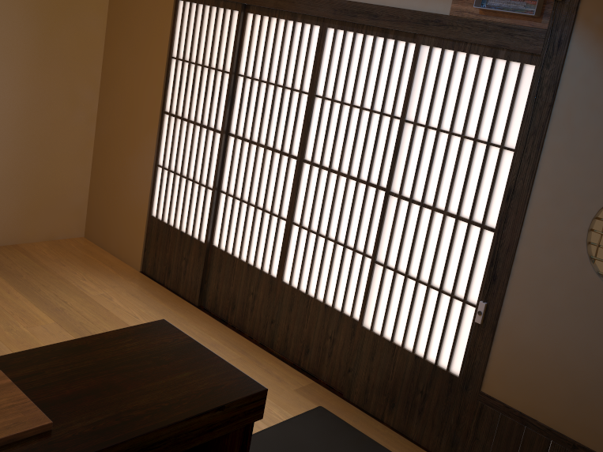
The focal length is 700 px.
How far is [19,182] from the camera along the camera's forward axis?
16.9 ft

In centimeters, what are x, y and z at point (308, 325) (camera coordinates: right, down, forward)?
(4, 58, 412)

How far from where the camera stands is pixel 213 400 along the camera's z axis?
185 centimetres

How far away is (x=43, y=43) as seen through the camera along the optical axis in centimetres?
493

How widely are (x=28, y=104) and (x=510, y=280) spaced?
3.60 metres

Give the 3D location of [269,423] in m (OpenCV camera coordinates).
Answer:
(-0.16, 0.99, 3.56)

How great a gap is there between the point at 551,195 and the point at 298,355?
6.11 feet

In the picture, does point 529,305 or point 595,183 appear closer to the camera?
point 595,183

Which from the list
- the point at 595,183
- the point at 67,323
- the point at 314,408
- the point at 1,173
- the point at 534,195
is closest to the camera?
the point at 595,183

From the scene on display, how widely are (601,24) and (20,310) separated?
11.6 feet

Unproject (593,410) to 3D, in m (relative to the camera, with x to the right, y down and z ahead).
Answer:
(1.23, 0.78, 2.95)

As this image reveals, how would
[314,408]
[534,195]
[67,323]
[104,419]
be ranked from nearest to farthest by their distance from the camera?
[104,419]
[534,195]
[314,408]
[67,323]

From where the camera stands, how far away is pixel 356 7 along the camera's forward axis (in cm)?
360

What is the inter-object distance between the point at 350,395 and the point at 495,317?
3.47 feet

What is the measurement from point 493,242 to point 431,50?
3.17ft

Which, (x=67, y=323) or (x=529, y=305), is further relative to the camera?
(x=67, y=323)

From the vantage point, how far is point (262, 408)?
1.96m

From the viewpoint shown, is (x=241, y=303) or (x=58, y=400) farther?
(x=241, y=303)

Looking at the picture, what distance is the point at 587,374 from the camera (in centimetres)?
295

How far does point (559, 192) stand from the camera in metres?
2.96

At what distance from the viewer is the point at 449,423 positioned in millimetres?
3471

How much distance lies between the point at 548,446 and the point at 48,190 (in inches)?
155

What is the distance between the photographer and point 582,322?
9.66 feet
